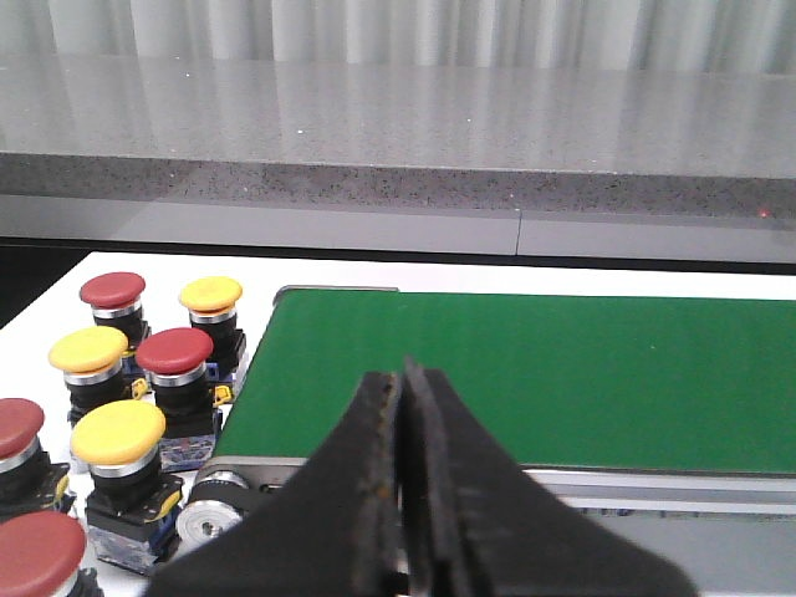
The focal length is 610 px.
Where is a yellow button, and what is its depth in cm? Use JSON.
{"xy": [117, 434], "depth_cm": 26.6}
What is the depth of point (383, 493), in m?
0.077
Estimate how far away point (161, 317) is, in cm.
49.0
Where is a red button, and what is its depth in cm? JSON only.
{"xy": [175, 351], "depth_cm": 32.0}
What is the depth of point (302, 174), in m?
0.552
